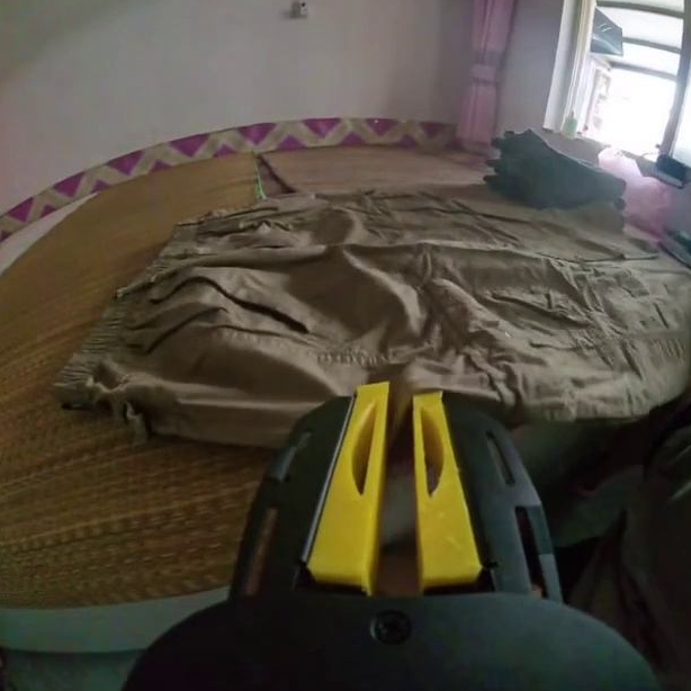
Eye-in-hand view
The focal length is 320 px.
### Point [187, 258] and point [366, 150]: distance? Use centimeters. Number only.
158.6

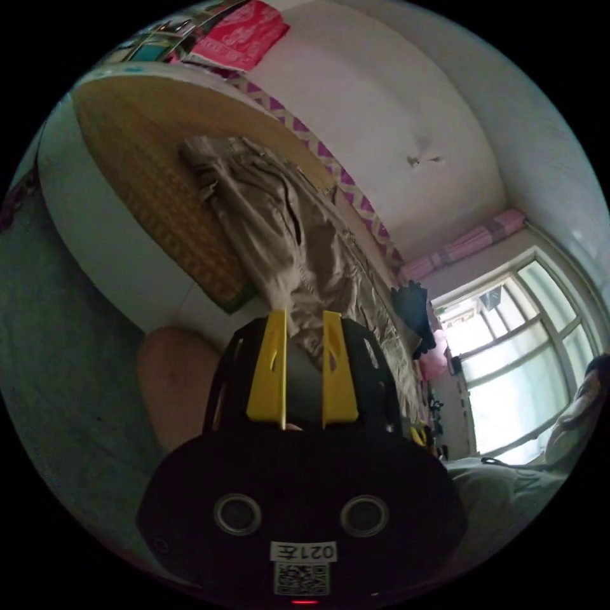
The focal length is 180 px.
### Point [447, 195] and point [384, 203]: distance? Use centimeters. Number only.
89.3

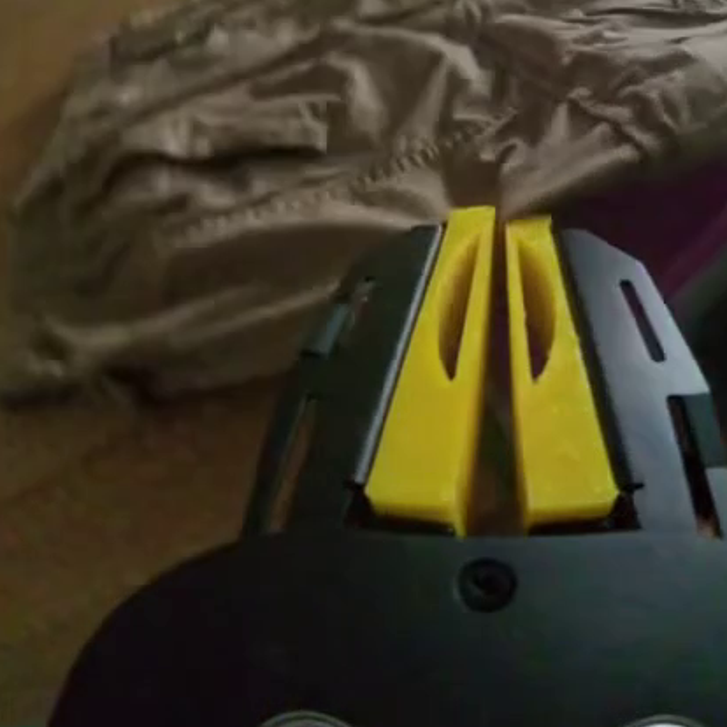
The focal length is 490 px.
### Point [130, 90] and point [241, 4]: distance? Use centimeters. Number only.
15.8

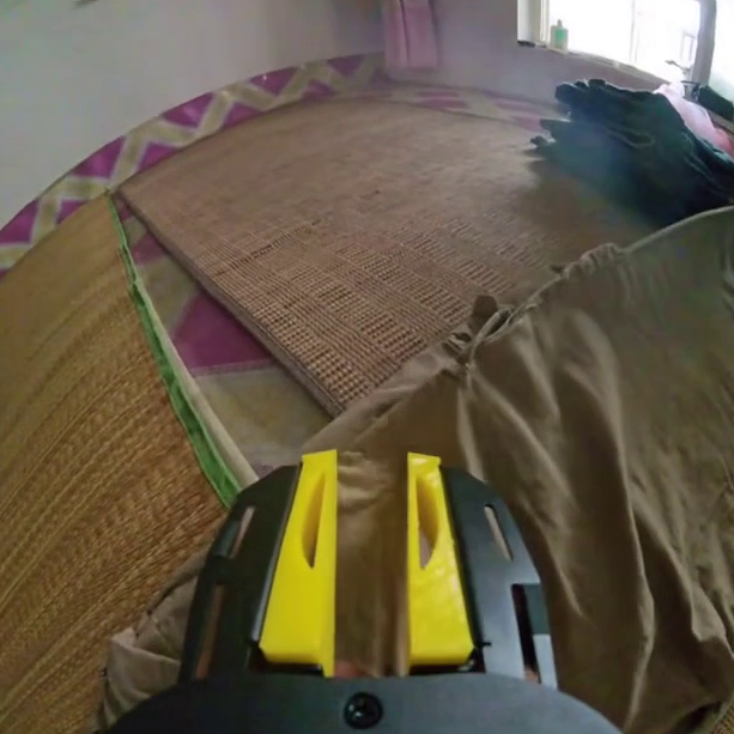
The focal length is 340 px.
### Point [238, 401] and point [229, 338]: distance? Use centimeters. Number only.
8.8

